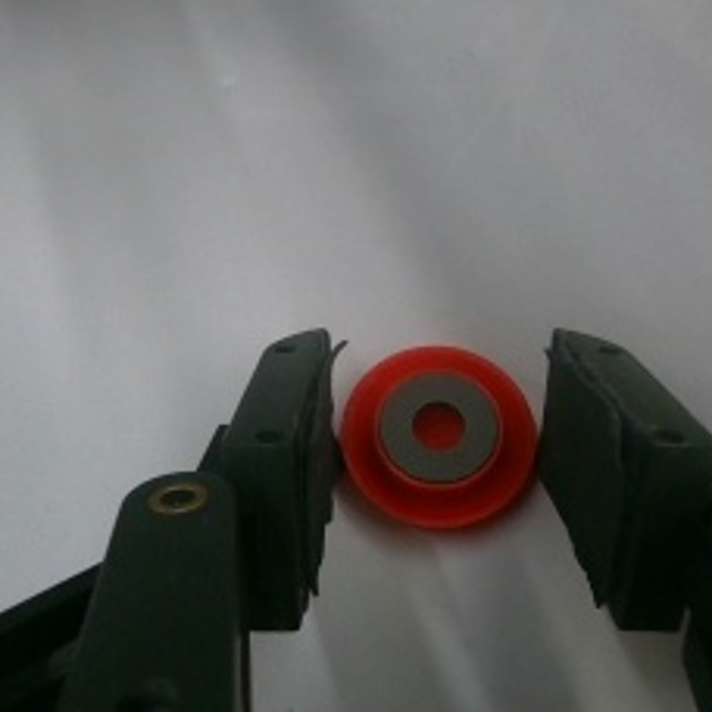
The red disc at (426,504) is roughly 2.6 centimeters across.
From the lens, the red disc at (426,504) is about 10.0 centimeters away.
